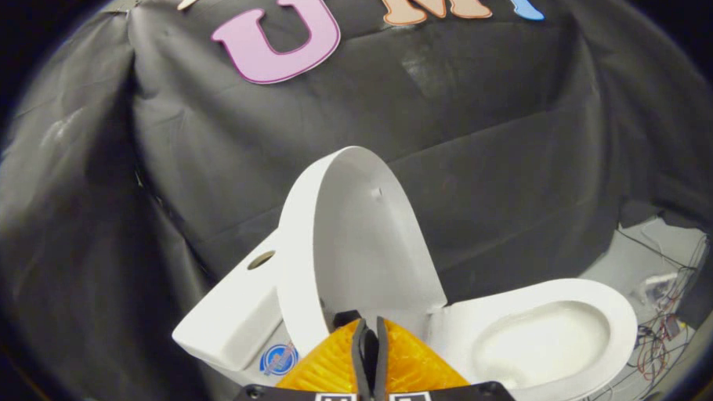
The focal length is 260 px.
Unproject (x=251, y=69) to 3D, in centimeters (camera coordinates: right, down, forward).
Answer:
(-25.7, -36.8, 50.7)

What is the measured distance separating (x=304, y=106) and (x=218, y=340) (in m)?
0.543

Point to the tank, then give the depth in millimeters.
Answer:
(233, 316), 188 millimeters

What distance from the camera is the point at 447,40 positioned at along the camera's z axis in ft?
1.609

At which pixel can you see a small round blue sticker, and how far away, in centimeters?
(278, 359), 18.9 centimeters

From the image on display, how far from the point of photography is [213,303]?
0.234 meters

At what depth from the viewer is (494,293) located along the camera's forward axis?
71.2 centimetres

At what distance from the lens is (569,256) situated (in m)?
0.679

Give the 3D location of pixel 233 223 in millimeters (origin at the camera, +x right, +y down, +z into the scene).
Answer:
(-311, 59, 592)

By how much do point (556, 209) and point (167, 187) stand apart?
45.01 inches

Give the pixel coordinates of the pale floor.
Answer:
[641, 261]

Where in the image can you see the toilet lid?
(359,245)

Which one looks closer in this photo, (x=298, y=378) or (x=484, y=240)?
(x=298, y=378)

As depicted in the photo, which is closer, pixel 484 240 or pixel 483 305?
pixel 483 305

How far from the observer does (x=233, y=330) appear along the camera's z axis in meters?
0.169

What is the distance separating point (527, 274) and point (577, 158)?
1.621 feet

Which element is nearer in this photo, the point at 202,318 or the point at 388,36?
the point at 202,318

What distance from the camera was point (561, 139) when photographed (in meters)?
0.596

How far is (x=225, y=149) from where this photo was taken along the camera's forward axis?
0.556 m

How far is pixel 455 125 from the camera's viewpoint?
577 mm

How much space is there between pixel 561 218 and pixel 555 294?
0.453 meters
